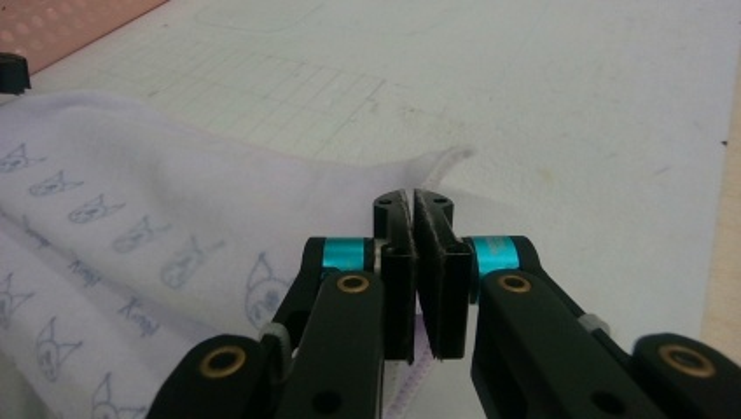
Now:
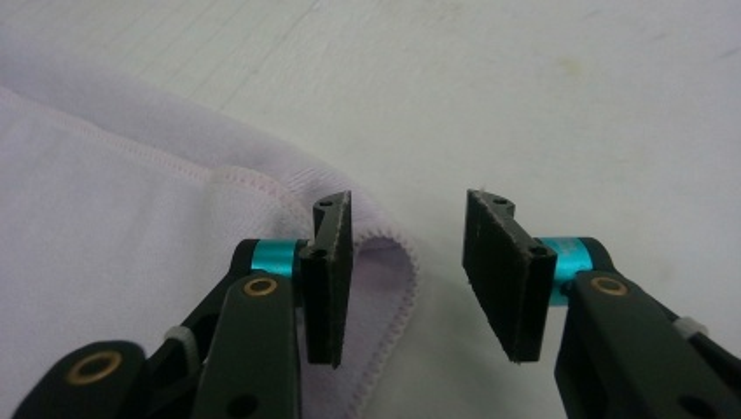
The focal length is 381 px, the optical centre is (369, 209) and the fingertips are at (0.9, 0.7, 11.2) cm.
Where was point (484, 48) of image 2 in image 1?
[481, 157]
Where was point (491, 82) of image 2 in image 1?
[486, 184]
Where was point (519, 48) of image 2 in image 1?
[508, 158]
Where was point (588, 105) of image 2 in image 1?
[559, 205]
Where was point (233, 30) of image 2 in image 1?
[288, 133]
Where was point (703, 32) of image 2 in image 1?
[643, 153]
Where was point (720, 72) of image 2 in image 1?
[656, 184]
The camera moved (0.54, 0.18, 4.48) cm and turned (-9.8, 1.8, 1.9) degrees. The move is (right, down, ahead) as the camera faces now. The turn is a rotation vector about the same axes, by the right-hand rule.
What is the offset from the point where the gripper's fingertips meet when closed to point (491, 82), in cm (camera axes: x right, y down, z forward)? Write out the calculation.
Same point in image 1: (486, 184)
Lens distortion: small
Without the rotation = (486, 184) rotated by (9.8, -1.8, -1.9) degrees = (474, 114)
Shift in y = 114 - 82 = 32 px
Pixels from centre = 114 - 209 = -95 px
Depth = (focal length × move down - pixels from centre × move ahead) / shift = (381 × 0.18 - (-95) × 4.48) / 32 = (68.58 - (-425.6)) / 32 = 494.18 / 32 = 15.4 cm
Right of the camera = (x - centre x) × depth / focal length = (491 - 369) × 15.4 / 381 = 4.9 cm
Down from the camera = (y - centre y) × depth / focal length = (82 - 209) × 15.4 / 381 = -5.1 cm
From the fingertips = (right, down, depth) - fingertips = (4.9, -5.1, 15.4) - (0.9, 0.7, 11.2) = (4.0, -5.8, 4.2) cm
If I closed now, would that point be between the fingertips? no
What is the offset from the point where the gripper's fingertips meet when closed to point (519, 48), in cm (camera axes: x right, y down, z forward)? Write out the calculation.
Same point in image 1: (508, 158)
Lens distortion: small
Without the rotation = (508, 158) rotated by (9.8, -1.8, -1.9) degrees = (497, 86)
Shift in y = 86 - 48 = 38 px
Pixels from centre = 86 - 209 = -123 px
Depth = (focal length × move down - pixels from centre × move ahead) / shift = (381 × 0.18 - (-123) × 4.48) / 38 = (68.58 - (-551.04)) / 38 = 619.62 / 38 = 16.3 cm
Right of the camera = (x - centre x) × depth / focal length = (519 - 369) × 16.3 / 381 = 6.4 cm
Down from the camera = (y - centre y) × depth / focal length = (48 - 209) × 16.3 / 381 = -6.9 cm
From the fingertips = (right, down, depth) - fingertips = (6.4, -6.9, 16.3) - (0.9, 0.7, 11.2) = (5.5, -7.6, 5.1) cm
If I closed now, would that point be between the fingertips? no
